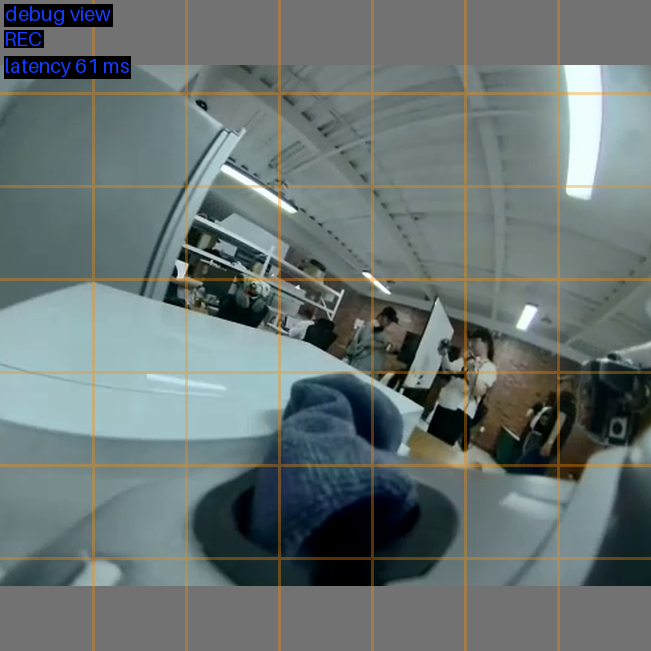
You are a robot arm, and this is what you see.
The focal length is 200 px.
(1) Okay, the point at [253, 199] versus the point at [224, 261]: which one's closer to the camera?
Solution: The point at [224, 261]
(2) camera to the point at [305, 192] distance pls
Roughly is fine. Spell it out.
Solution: Two hundred eighty-one centimetres
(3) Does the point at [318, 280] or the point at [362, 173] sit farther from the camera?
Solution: The point at [318, 280]
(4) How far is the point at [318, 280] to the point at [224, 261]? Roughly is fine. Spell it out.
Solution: One hundred eighty-eight centimetres
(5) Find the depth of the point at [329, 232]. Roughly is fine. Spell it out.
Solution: Three hundred ninety-one centimetres
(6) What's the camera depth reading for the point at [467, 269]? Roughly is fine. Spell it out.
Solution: Three hundred one centimetres
